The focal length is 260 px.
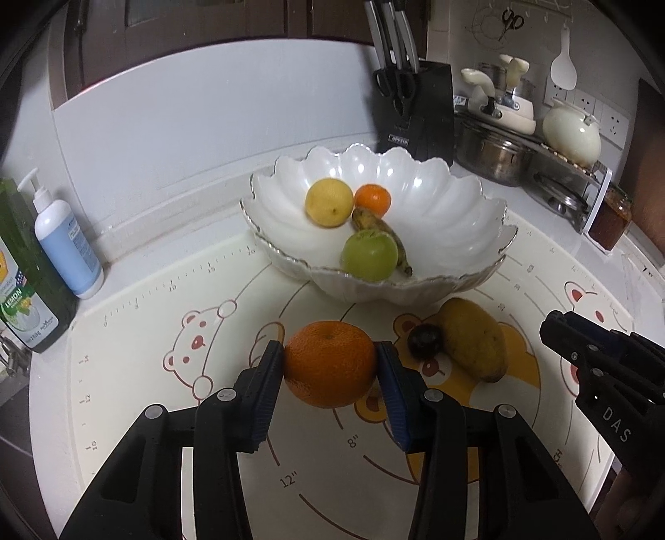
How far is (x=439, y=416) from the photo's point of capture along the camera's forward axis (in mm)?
65

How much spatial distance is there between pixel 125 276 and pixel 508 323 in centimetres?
44.7

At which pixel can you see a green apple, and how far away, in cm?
[369,255], 20.3 cm

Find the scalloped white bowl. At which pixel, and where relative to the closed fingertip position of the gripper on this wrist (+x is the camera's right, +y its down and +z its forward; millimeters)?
(457,232), offset (156, -95, 148)

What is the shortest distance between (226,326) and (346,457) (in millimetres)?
144

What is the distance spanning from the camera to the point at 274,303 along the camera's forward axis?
0.745 ft

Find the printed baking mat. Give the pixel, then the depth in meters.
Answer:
[149, 384], 0.164 meters

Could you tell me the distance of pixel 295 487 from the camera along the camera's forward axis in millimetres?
122

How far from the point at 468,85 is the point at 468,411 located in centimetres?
73.1

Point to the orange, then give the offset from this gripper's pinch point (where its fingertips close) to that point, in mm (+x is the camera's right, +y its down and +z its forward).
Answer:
(331, 363), offset (1, -1, -27)

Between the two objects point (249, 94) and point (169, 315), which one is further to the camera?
point (249, 94)

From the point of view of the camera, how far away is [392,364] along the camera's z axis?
3.74 inches

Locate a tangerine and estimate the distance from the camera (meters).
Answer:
(373, 200), 0.287 meters

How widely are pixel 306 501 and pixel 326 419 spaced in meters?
0.061

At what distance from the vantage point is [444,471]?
45 millimetres

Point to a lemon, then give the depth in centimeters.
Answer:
[329,202], 25.8 centimeters

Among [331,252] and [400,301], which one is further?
[331,252]

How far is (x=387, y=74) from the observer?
29.6 cm

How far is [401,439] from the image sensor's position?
0.068m

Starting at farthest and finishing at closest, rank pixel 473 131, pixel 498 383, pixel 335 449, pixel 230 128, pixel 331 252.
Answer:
1. pixel 473 131
2. pixel 230 128
3. pixel 331 252
4. pixel 498 383
5. pixel 335 449

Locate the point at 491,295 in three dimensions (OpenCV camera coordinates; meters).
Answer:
(0.171, 0.014, 0.232)

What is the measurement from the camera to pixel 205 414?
2.54 inches

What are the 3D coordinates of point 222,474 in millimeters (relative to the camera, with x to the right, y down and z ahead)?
(-25, 46, 44)
